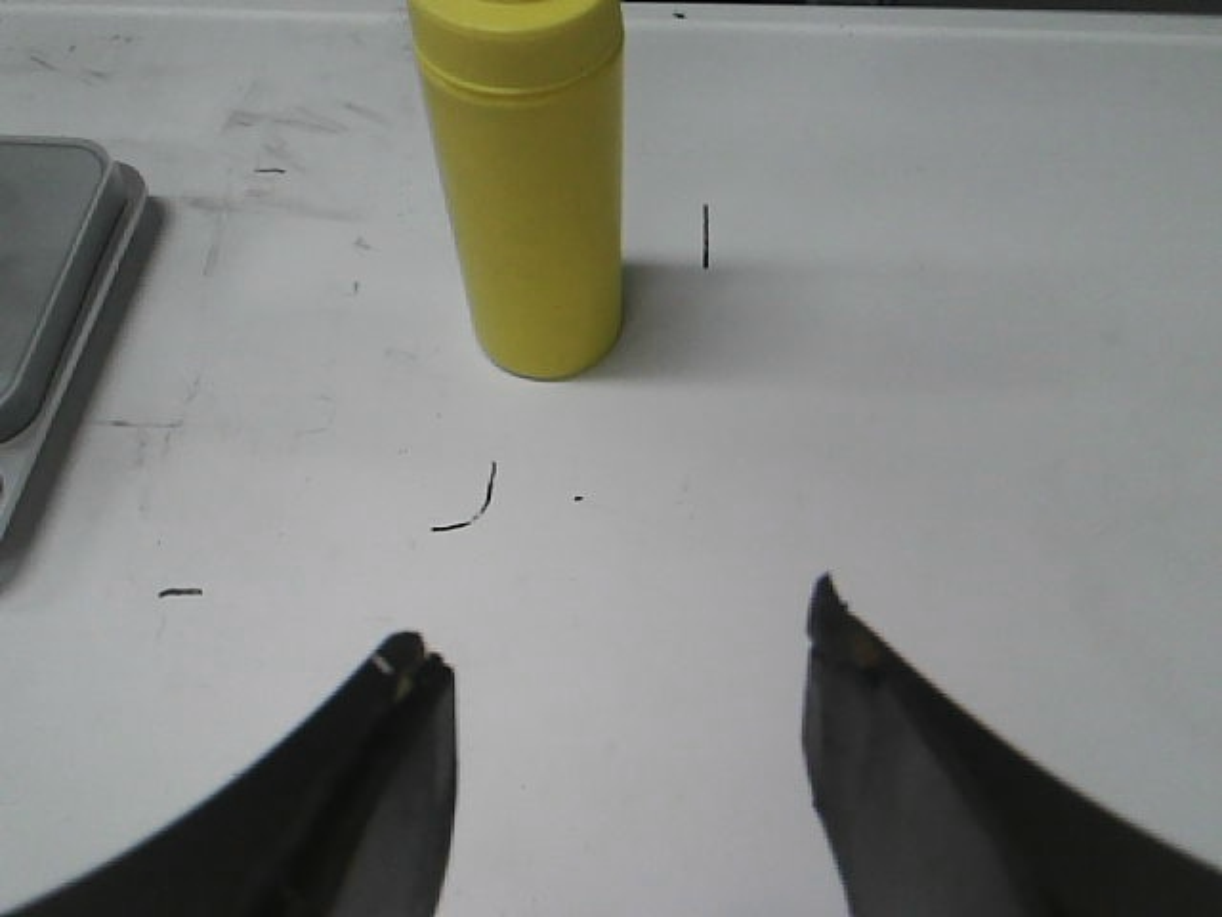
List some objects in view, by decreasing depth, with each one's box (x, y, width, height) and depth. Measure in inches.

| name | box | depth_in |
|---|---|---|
| gray metal tray | [0, 138, 147, 401] | 15.1 |
| yellow bottle | [409, 0, 213, 378] | 10.2 |

